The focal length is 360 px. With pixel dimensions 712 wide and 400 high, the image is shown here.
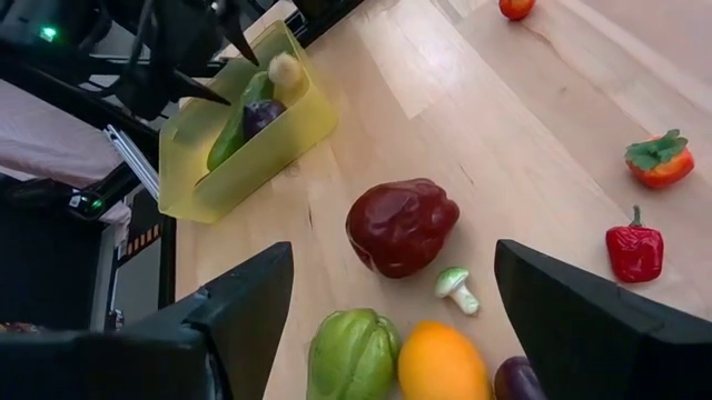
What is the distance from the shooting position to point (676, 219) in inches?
9.04

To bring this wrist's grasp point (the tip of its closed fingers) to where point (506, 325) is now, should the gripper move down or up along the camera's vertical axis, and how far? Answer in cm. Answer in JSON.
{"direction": "down", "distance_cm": 7.0}

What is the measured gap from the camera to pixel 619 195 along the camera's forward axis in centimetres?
25.2

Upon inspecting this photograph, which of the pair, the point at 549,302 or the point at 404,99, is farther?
the point at 404,99

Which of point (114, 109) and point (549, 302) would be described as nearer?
point (549, 302)

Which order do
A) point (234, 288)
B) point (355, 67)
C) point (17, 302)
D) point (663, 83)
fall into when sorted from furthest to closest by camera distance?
1. point (17, 302)
2. point (355, 67)
3. point (663, 83)
4. point (234, 288)

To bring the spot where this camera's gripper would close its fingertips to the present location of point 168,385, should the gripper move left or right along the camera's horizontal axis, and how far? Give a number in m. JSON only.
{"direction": "left", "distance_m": 0.037}

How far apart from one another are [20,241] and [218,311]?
1404mm

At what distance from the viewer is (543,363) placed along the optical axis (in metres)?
0.08

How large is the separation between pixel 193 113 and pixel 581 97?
51.7cm

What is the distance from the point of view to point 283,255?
9.8cm

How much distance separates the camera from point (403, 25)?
457 mm

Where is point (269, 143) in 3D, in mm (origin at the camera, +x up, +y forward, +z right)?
(69, 429, -100)

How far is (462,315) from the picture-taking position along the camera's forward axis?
276mm

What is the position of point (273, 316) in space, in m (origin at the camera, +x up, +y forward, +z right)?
(-0.029, 0.091, -0.020)

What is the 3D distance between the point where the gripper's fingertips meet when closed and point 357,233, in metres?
0.16

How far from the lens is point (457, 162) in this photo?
13.06 inches

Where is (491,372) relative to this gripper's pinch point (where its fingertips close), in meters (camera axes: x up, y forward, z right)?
(-0.101, 0.141, 0.086)

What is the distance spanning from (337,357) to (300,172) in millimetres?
244

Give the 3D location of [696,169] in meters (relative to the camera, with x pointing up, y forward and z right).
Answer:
(0.021, 0.234, 0.226)

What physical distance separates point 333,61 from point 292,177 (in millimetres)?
183

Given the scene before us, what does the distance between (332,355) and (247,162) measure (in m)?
0.27

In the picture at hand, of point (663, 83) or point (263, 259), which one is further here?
point (663, 83)

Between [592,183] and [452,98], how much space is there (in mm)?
157

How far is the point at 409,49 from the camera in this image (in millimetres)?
431

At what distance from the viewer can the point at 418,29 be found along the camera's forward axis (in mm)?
438

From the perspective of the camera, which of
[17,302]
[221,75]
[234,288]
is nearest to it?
[234,288]
